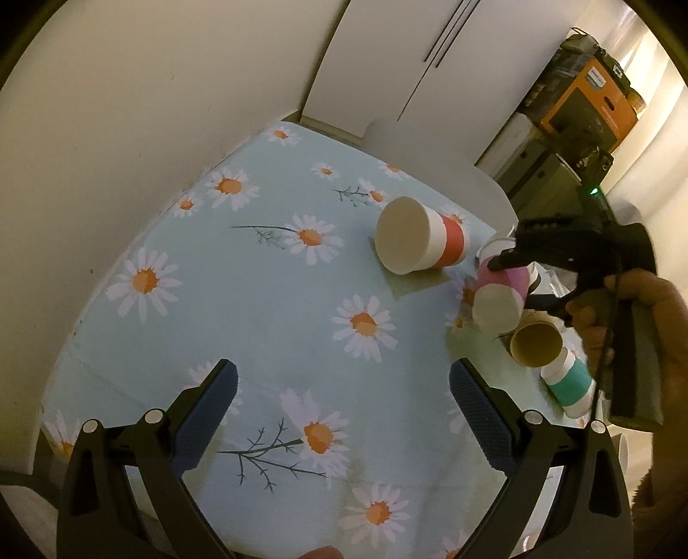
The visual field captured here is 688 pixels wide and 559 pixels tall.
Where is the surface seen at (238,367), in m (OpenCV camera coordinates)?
(-0.073, 0.054, 0.166)

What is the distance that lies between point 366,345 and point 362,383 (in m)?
0.032

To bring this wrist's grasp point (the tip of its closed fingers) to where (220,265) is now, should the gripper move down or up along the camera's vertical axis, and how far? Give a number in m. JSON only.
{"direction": "up", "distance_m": 0.053}

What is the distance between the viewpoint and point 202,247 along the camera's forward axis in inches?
7.96

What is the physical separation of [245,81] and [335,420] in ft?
3.042

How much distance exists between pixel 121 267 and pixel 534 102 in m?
1.592

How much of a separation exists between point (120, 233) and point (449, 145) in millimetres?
1500

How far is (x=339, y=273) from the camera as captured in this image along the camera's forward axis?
0.243m

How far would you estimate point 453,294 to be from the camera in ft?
0.956

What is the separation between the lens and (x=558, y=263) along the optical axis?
0.589 feet

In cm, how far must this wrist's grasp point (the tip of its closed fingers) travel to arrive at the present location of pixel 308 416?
6.8

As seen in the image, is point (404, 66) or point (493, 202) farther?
point (404, 66)

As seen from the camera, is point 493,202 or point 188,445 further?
point 493,202

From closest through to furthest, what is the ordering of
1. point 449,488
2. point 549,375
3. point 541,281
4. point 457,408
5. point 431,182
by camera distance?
point 449,488, point 457,408, point 549,375, point 541,281, point 431,182

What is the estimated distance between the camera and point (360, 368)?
0.200m

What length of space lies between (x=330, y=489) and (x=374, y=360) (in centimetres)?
10.8

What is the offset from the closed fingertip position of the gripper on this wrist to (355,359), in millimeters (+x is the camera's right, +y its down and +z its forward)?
(8, 20, 72)

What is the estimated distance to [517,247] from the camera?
0.663 feet

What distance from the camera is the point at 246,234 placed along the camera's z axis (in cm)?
22.6

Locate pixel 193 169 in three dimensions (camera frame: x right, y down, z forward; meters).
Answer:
(-0.458, -0.358, 0.647)

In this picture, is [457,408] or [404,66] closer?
[457,408]

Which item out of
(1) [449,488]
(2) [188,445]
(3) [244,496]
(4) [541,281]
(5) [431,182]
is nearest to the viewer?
(2) [188,445]

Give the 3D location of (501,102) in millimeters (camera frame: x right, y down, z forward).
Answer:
(806, -959, 944)

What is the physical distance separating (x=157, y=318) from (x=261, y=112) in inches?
40.68

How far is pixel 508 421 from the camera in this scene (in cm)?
6.5

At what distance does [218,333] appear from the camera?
172 millimetres

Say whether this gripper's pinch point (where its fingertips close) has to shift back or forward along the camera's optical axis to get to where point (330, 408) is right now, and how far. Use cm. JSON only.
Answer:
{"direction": "forward", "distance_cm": 4.4}
